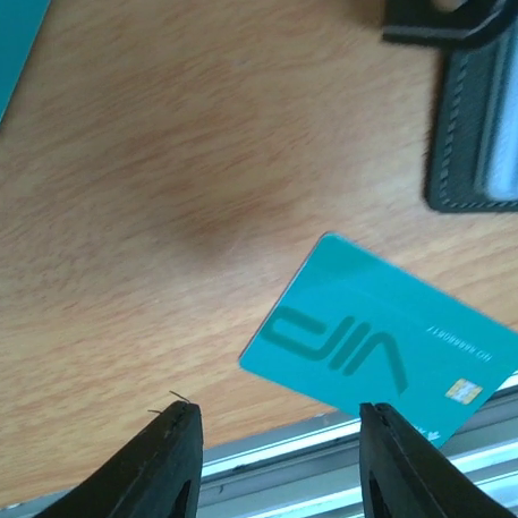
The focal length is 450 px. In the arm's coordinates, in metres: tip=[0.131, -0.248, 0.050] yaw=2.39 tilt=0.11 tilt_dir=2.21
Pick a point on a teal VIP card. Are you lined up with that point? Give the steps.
Teal VIP card: pixel (356, 333)
Spot straight below the gripper: (267, 315)
Offset right in the image ≈ 0.028 m
Offset up in the image ≈ -0.008 m
Image right, in the arm's axes = (cos(yaw), sin(yaw)) = (cos(2.39), sin(2.39)) = (-0.731, 0.683)
Image up, in the arm's axes = (-sin(yaw), cos(yaw)) = (-0.683, -0.731)
Move = offset right × image right + offset up × image up = 0.028 × (-0.731, 0.683) + (-0.008) × (-0.683, -0.731) = (-0.015, 0.025) m
Goal = tip + move = (0.131, -0.248) + (-0.015, 0.025) = (0.116, -0.223) m
Length of the move = √((-0.015)² + 0.025²) = 0.029 m
Lined up (within 0.02 m)? 0.029 ≥ 0.02, so no
